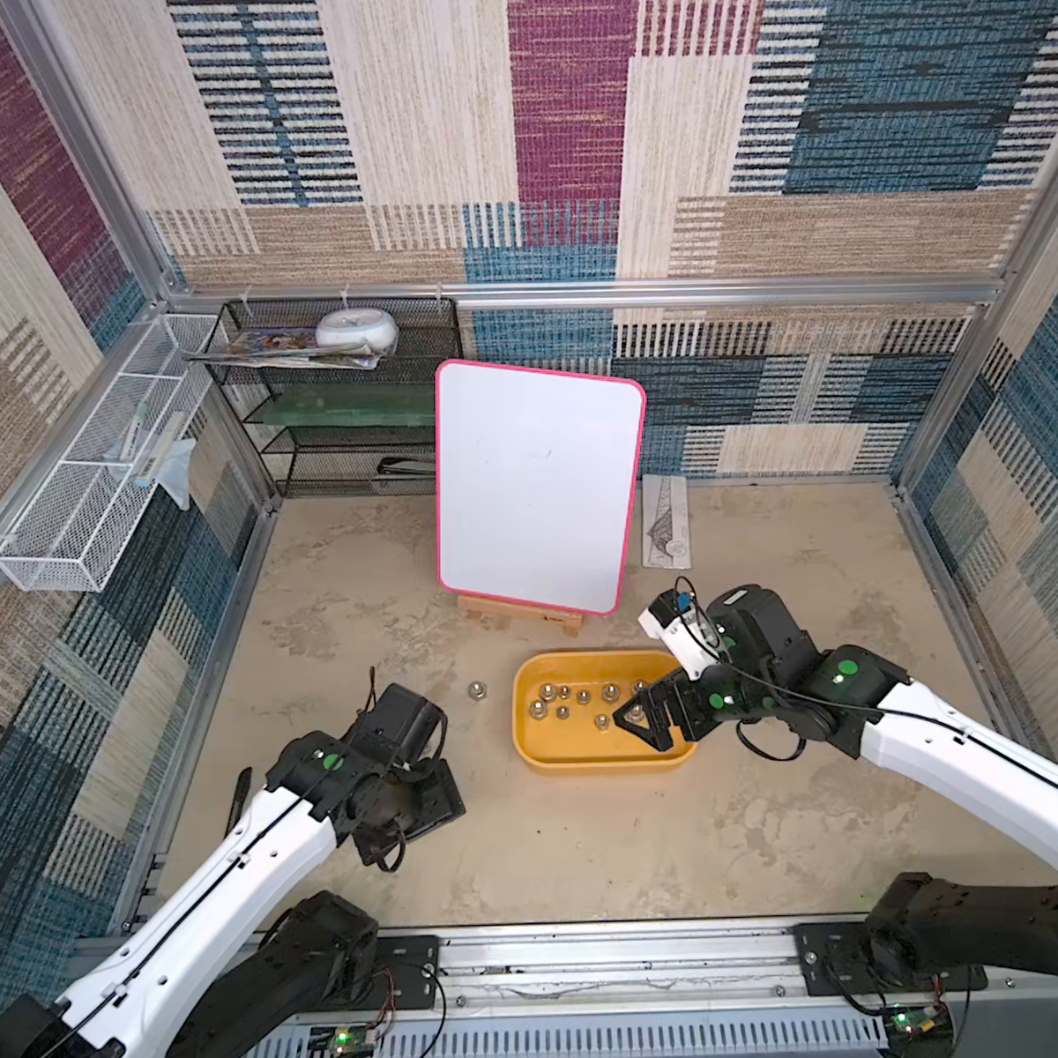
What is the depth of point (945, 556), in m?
1.162
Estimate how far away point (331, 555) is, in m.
1.140
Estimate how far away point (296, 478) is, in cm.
113.4
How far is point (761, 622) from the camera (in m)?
0.586
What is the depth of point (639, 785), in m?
0.886
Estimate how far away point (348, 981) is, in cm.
65.9
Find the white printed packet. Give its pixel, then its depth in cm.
(666, 495), 120.4 cm
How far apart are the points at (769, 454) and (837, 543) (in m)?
0.208
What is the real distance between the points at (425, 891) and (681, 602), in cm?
47.7
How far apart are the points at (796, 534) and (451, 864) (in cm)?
75.8
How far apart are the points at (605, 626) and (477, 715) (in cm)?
23.9
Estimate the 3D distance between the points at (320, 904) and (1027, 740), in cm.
96.8
